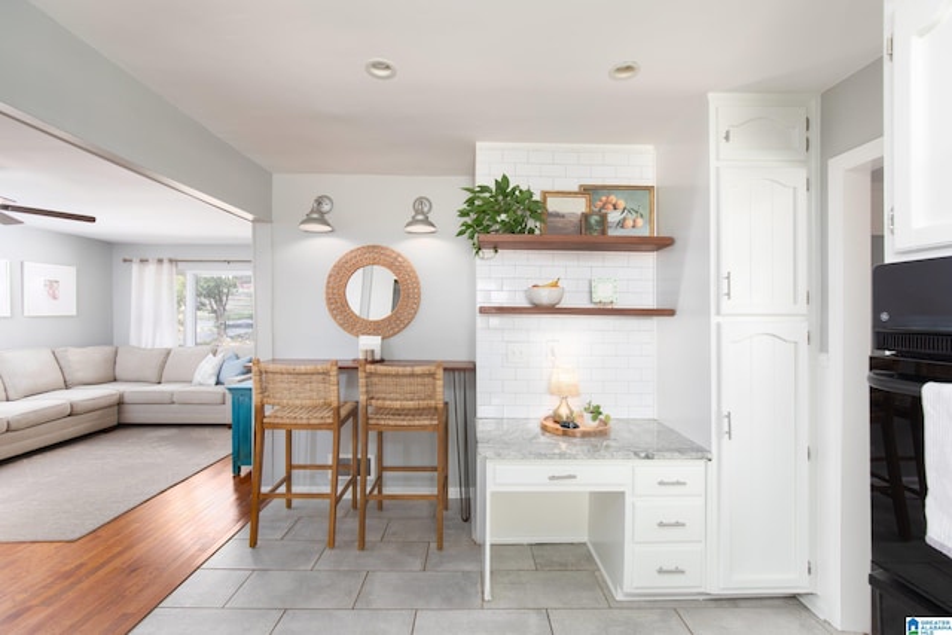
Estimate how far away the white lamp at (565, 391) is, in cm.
255.1
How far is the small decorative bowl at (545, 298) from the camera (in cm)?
258.8
